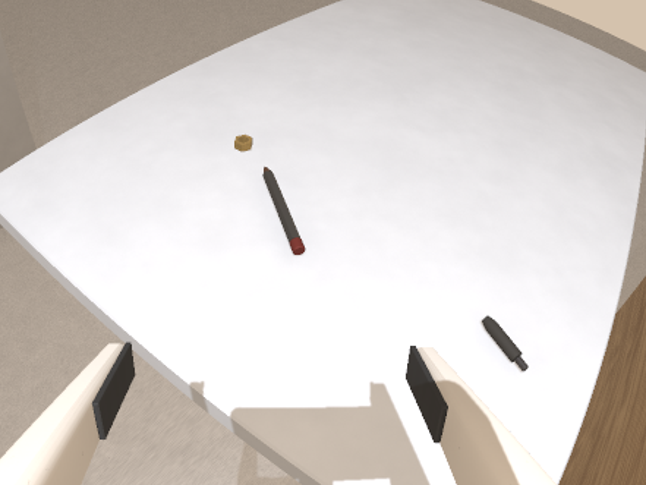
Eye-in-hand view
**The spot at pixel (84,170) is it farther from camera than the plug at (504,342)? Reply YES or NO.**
YES

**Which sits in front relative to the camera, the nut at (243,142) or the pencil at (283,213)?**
the pencil

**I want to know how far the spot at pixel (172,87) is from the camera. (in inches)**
21.4 in

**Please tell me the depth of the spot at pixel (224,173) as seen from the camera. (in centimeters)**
43.6 cm

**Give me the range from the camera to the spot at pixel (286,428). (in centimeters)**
27.7 cm

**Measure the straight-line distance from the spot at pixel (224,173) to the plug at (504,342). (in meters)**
0.277 m

